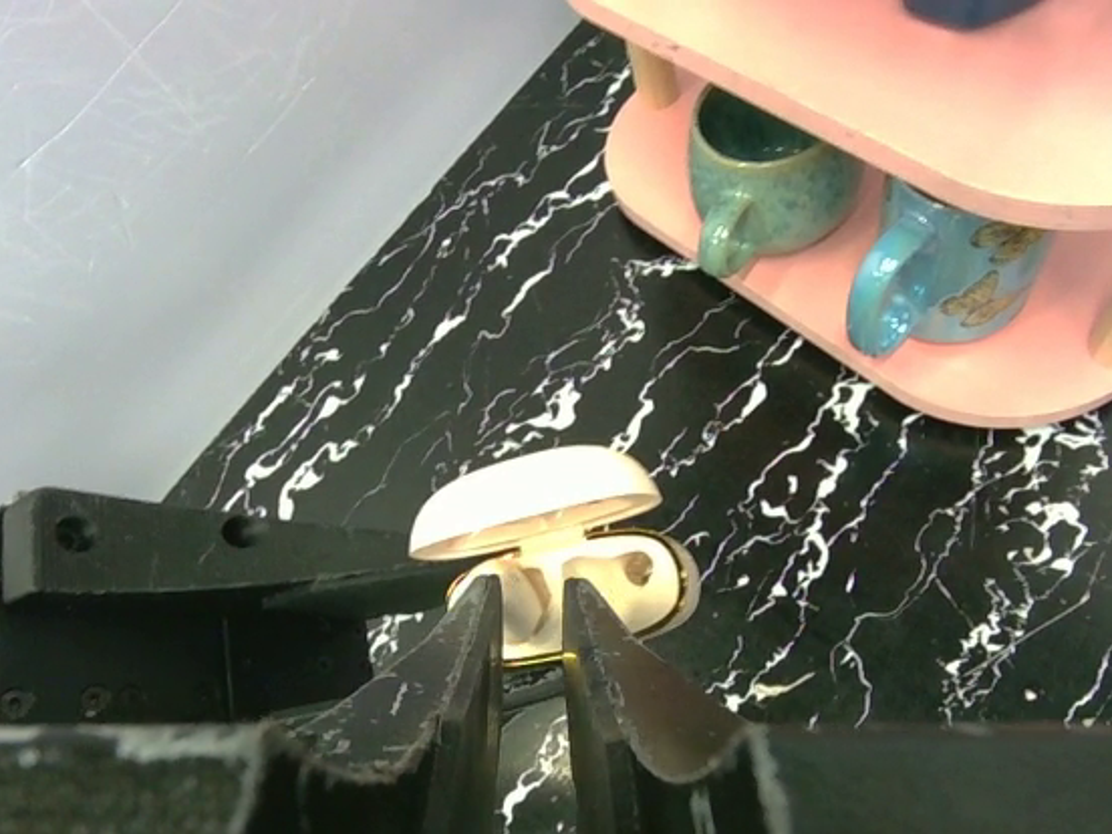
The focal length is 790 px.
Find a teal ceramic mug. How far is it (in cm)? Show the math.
Location: (772, 186)
Edges: (689, 168), (822, 235)
Size in pixels = √((822 - 689)² + (235 - 168)²) = 149 px
Actual size ≈ 9.1 cm
Depth = focal length · actual size / size in pixels = 790 · 9.1 / 149 = 48.2 cm
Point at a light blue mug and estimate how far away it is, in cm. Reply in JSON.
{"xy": [945, 276], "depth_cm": 39.5}
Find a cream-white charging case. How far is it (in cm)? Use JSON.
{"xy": [534, 508], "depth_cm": 15.4}
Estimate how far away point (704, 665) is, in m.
0.46
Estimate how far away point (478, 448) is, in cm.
55.8
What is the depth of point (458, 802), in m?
0.07
